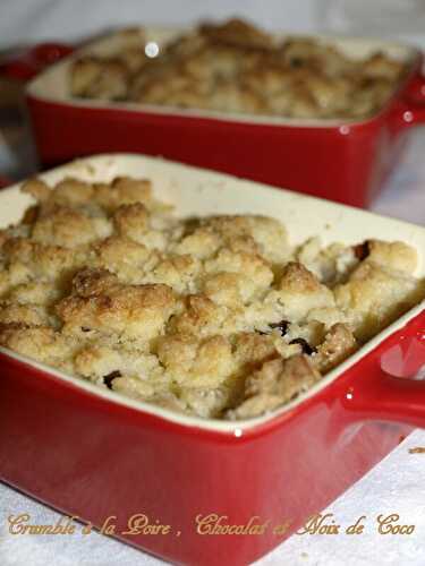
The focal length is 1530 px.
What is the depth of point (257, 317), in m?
0.439
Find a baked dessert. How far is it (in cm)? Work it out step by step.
Location: (240, 74)
Opposite edges: (73, 69), (399, 80)
Size in the image = sqrt((399 - 73)^2 + (80 - 69)^2) = 326 px
Actual size: about 12.5 cm
Depth = focal length * actual size / size in the image = 1530 * 12.5 / 326 = 58.7 cm
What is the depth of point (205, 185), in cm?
49.4
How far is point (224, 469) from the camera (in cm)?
38.4
